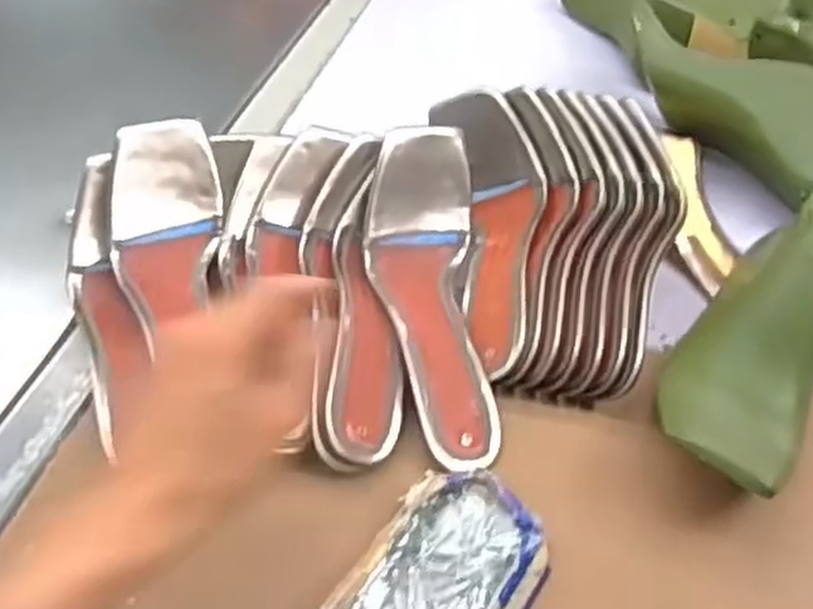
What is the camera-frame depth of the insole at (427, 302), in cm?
54.7
